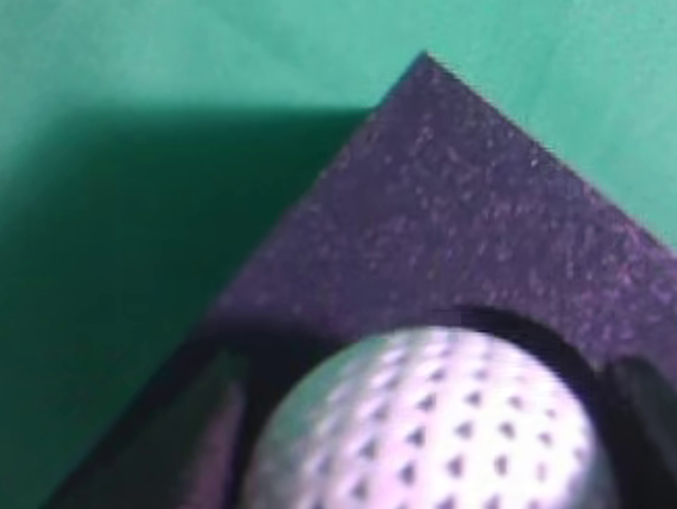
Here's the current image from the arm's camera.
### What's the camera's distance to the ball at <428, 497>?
From the look of it, the ball at <428, 497> is 9.0 centimetres from the camera.

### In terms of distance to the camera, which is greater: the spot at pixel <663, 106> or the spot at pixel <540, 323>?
When the spot at pixel <663, 106> and the spot at pixel <540, 323> are compared by camera distance, the farther is the spot at pixel <663, 106>.

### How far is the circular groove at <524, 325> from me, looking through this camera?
The distance from the camera to the circular groove at <524, 325> comes out to 13.9 centimetres.

